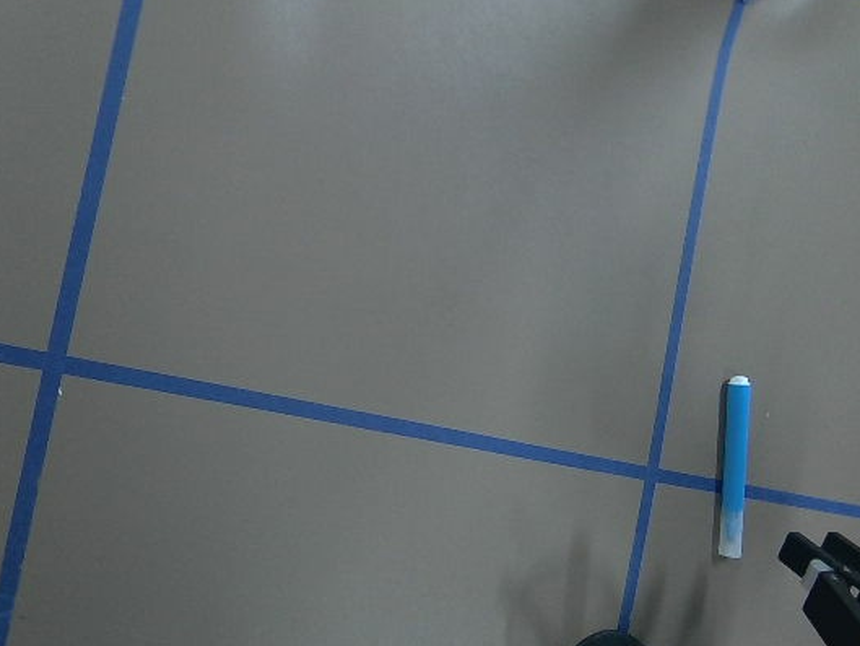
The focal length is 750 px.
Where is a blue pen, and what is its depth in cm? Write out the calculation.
Pixel: (738, 391)
Opposite edges: (730, 557), (739, 377)
Size in pixels = √((739 − 730)² + (557 − 377)²) = 180 px
Real size ≈ 13.3 cm
Distance from the camera = focal length × real size / size in pixels = 750 × 13.3 / 180 = 55.4 cm
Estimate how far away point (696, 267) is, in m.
0.55
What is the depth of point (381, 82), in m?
0.46
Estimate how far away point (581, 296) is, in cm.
51.6
